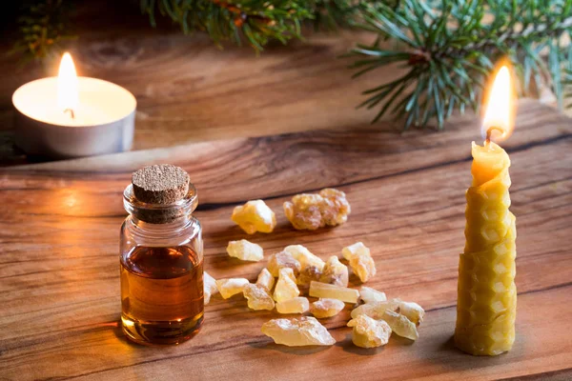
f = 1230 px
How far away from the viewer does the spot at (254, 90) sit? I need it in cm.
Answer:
53.1 cm.
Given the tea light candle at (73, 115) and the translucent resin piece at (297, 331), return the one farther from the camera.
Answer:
The tea light candle.
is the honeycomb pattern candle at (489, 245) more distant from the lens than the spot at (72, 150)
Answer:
No.
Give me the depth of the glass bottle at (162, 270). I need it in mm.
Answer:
368 mm.
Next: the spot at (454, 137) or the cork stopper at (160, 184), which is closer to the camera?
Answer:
The cork stopper at (160, 184).
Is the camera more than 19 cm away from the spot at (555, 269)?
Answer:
Yes.
